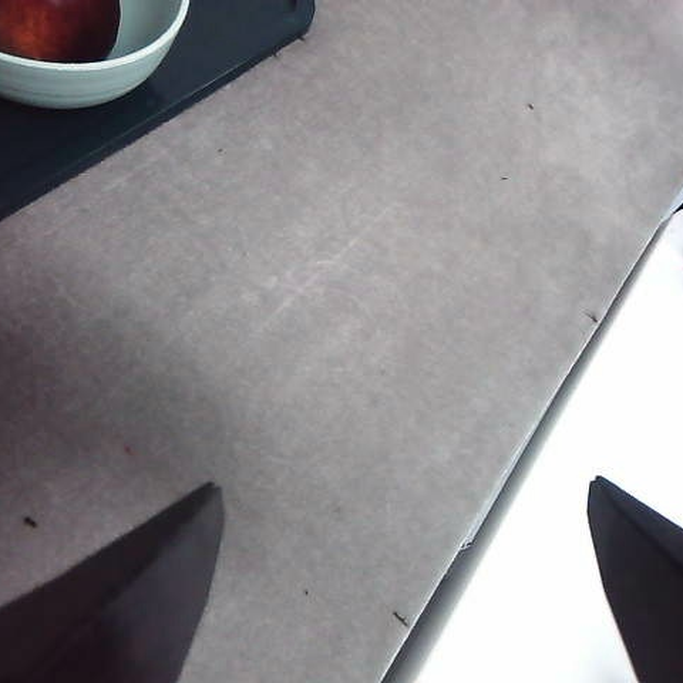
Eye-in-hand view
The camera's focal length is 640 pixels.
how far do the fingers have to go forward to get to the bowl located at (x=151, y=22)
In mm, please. Approx. 241 mm
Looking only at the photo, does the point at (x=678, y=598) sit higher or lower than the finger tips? Lower
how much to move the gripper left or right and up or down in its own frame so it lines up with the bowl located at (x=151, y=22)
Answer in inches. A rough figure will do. 5 in to the left, 4 in up
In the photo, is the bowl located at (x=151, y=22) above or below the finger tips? Above
